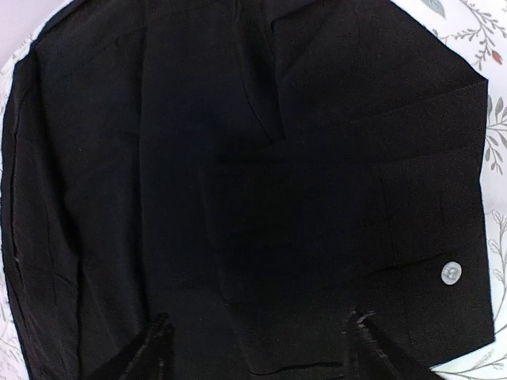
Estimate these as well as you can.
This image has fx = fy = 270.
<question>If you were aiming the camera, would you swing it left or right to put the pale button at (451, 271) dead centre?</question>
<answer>Right.</answer>
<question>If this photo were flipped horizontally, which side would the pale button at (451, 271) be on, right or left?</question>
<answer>Left.</answer>
